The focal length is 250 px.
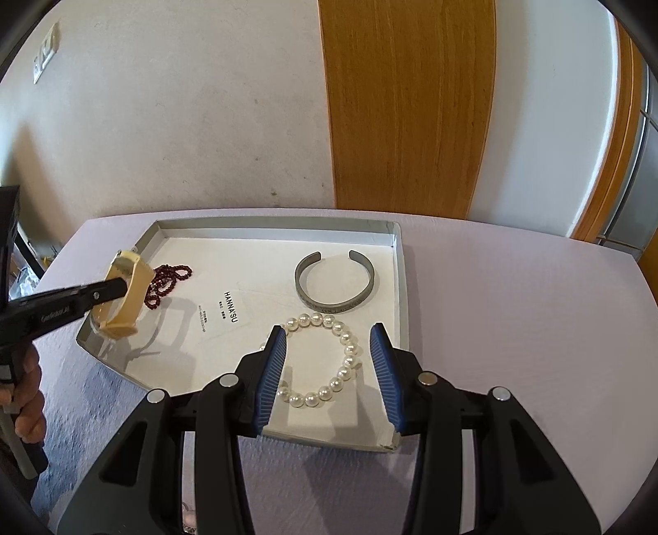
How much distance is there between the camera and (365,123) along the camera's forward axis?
0.218m

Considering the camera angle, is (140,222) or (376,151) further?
(140,222)

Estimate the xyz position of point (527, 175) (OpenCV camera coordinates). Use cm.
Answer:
(23.8, -11.0, 21.7)

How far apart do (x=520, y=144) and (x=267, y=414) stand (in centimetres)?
32.3

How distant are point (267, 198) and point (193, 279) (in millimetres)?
150

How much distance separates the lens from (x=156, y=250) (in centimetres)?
27.4

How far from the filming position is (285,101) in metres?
0.225

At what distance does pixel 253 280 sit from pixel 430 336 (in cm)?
15.9

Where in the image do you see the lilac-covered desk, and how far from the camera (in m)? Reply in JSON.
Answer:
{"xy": [514, 309], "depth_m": 0.180}

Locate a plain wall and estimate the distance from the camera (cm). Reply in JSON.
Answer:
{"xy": [185, 124], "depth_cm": 25.3}

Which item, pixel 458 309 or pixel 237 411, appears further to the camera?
pixel 458 309

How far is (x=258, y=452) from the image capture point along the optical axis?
12.7 cm

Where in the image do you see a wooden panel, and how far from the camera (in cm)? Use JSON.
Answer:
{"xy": [407, 103], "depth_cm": 19.3}

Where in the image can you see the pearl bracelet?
(329,358)

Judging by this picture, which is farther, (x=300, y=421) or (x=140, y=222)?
(x=140, y=222)

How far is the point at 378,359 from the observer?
4.01 inches

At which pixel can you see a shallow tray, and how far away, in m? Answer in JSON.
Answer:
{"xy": [397, 264], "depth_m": 0.210}

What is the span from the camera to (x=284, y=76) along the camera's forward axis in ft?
0.666

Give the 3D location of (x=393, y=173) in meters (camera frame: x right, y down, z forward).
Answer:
(0.071, -0.101, 0.252)

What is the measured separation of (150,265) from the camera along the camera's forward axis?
0.256 m

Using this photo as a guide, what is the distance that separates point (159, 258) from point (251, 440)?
0.238 meters

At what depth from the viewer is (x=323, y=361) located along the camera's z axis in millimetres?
169
